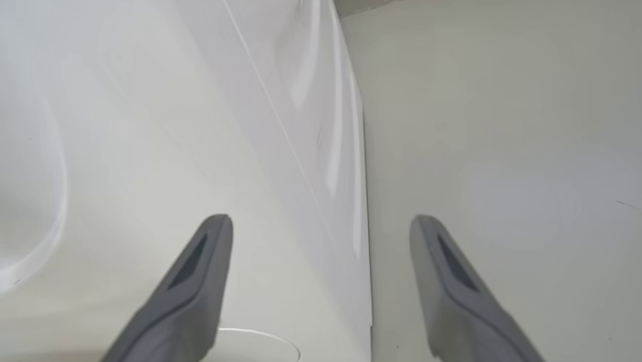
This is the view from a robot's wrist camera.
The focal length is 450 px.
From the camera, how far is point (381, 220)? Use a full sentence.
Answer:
The distance between the lens and point (381, 220) is 50.0 cm.
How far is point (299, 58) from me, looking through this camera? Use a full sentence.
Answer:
The photo places point (299, 58) at a depth of 31.6 cm.
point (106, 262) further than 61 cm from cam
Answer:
No
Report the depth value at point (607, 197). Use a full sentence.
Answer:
The camera is separated from point (607, 197) by 43.5 cm.
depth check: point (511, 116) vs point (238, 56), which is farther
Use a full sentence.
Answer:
Between point (511, 116) and point (238, 56), the object deeper in the scene is point (511, 116).
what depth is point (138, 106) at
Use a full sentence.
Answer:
Measured from the camera, point (138, 106) is 18.1 cm away.
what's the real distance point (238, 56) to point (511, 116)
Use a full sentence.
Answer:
The 3D distance between point (238, 56) and point (511, 116) comes to 43.1 cm.
